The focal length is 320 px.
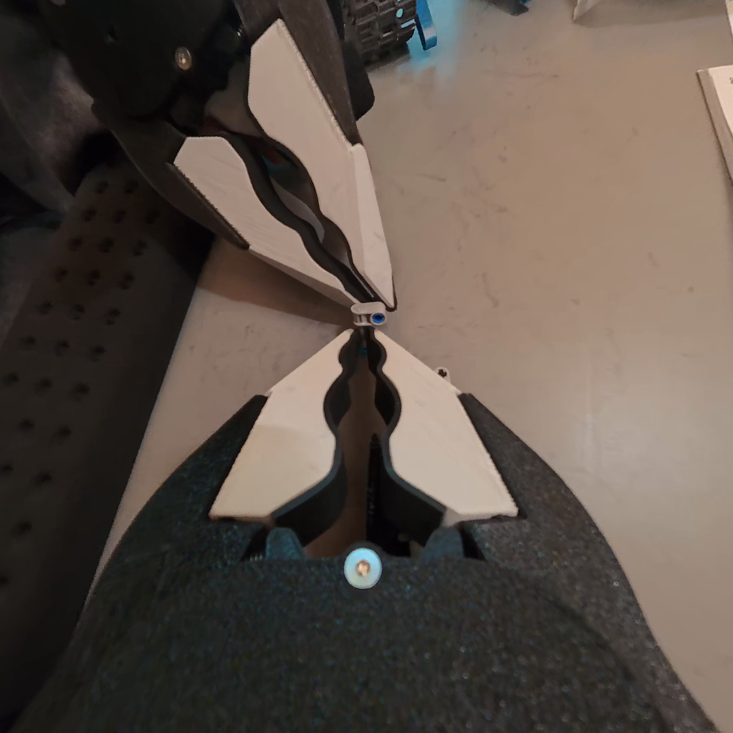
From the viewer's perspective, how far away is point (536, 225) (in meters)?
0.161

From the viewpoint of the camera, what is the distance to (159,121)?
0.119m

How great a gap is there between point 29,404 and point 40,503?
2.06 inches

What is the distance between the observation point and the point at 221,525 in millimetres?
62

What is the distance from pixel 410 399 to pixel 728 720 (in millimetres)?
142

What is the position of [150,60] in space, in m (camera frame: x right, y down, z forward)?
(-0.072, -0.102, 0.106)

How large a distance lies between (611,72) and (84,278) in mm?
323

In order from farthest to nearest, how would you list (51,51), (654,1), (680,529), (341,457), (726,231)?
(654,1) > (51,51) > (726,231) > (680,529) > (341,457)

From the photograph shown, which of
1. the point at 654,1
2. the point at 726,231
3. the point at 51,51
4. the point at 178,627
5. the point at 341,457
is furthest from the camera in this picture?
the point at 654,1

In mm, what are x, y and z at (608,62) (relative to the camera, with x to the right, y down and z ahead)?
(139, -174, 181)

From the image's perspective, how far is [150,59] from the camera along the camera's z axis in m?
0.106

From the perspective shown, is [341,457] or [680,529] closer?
[341,457]

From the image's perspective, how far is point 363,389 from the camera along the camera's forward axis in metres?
0.154

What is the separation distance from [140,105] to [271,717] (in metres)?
0.169

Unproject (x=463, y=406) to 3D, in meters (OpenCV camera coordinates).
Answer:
(0.028, 0.012, 0.091)

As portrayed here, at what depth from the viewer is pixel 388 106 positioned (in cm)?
20.6

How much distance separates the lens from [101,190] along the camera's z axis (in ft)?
0.664

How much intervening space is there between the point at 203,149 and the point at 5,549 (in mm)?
195

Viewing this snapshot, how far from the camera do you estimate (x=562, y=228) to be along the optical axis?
0.158m

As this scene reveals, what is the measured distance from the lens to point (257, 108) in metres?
0.111

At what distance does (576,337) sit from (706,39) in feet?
0.633

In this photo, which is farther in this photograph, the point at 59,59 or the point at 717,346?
the point at 59,59

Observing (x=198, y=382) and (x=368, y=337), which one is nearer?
(x=368, y=337)
